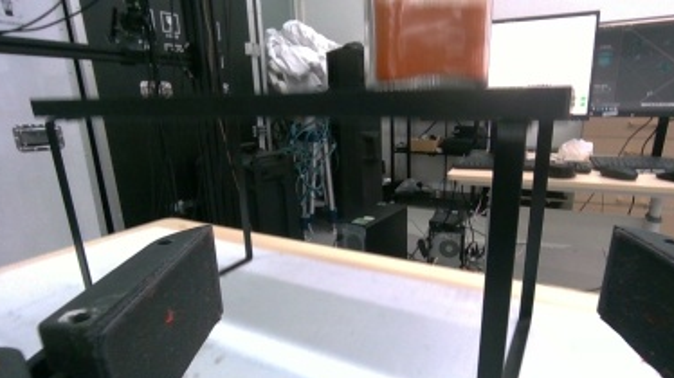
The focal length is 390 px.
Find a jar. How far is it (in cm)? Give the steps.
Pixel: (429, 40)
Opposite edges: (366, 45), (487, 45)
Size in the image = 487 - 366 = 121 px
Actual size ~ 5.7 cm
Distance = focal length * actual size / size in the image = 390 * 5.7 / 121 = 18.4 cm
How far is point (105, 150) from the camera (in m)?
1.753
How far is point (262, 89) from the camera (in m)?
2.541
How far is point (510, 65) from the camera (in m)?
1.432
